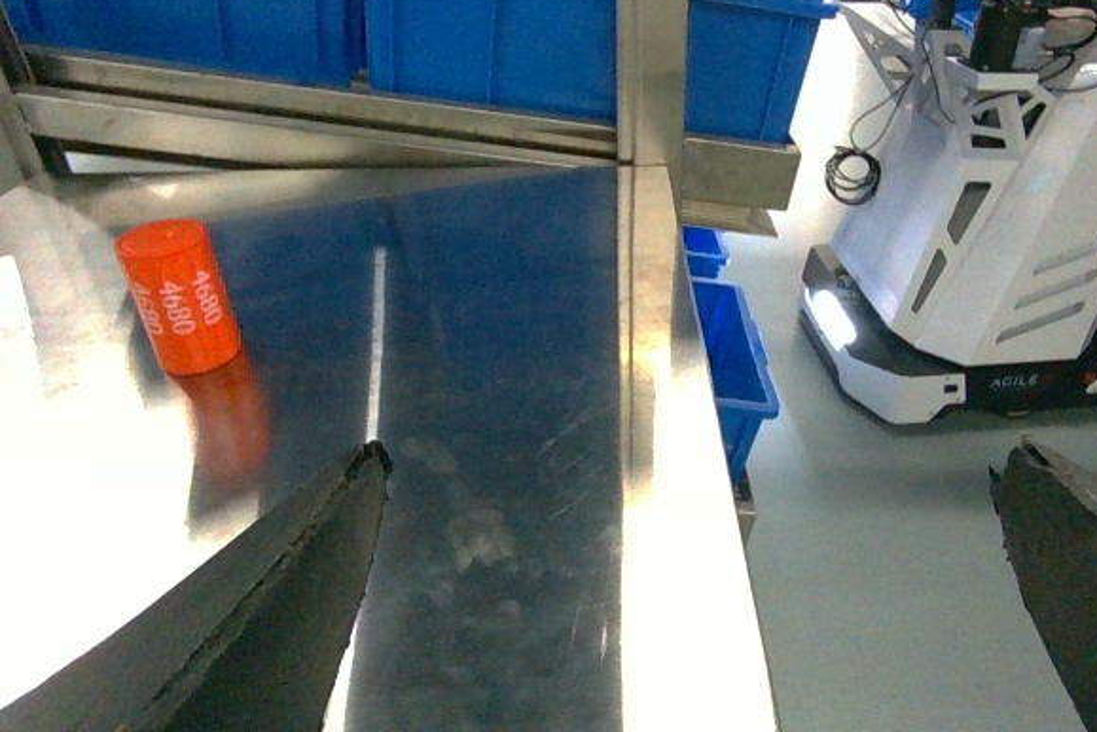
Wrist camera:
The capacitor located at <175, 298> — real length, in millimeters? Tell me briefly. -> Along its longest axis, the capacitor located at <175, 298> measures 92 mm.
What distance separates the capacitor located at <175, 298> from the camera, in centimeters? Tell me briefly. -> In camera coordinates, the capacitor located at <175, 298> has a depth of 42.7 cm.
